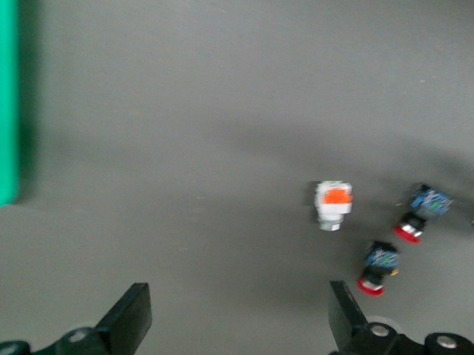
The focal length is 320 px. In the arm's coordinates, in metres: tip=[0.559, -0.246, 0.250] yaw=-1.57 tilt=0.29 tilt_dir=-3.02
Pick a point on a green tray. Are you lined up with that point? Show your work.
Green tray: pixel (3, 103)
Going straight down, the gripper lands at: (244, 159)
Error right in the picture: about -0.252 m
Error up in the picture: about 0.079 m
Picture right, in the arm's axes = (cos(yaw), sin(yaw)) = (cos(-1.57), sin(-1.57)) = (0.001, -1.000)
Picture up, in the arm's axes = (-sin(yaw), cos(yaw)) = (1.000, 0.001)
Move = error right * picture right + error up * picture up = -0.252 * (0.001, -1.000) + 0.079 * (1.000, 0.001) = (0.079, 0.252) m
New position = tip + move = (0.559, -0.246) + (0.079, 0.252) = (0.638, 0.006) m
Distance to move = sqrt(0.079^2 + 0.252^2) = 0.264 m
Lined up (within 0.02 m)? 0.264 >= 0.02, so no
